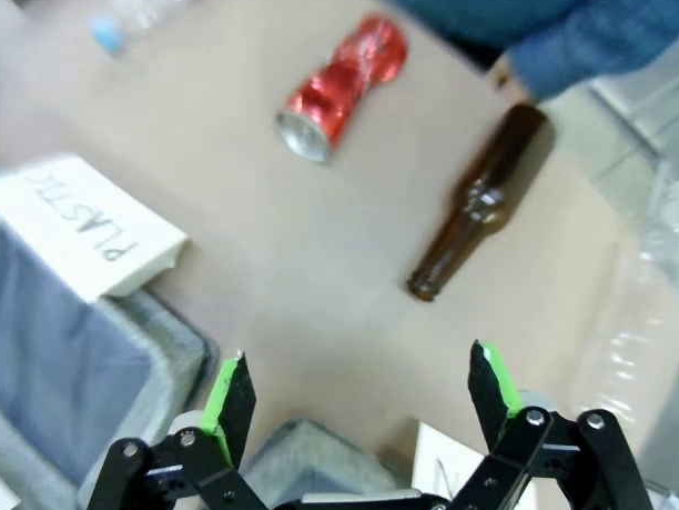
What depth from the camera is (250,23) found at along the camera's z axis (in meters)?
0.334

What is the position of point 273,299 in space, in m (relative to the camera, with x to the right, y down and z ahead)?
(-0.051, 0.034, 0.309)

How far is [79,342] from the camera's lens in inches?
10.86

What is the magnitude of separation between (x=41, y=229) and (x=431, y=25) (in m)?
0.459

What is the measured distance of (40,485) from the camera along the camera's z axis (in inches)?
9.47

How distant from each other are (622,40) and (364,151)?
30.3 cm

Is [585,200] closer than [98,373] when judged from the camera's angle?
No

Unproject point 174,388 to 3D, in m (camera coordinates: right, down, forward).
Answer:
(-0.090, 0.072, 0.200)

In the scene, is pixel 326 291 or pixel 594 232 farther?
pixel 594 232

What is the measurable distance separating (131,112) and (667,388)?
0.640 metres

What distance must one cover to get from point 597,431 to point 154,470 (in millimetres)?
117

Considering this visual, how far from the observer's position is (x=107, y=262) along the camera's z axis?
0.215 meters

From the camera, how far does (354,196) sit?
1.070 ft

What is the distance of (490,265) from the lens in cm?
33.4

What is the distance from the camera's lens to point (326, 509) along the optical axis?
76 mm

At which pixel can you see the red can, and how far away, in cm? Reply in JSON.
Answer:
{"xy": [341, 86], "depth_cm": 29.1}

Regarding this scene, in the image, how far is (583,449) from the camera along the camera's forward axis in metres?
0.083

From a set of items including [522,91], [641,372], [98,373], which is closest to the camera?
[98,373]
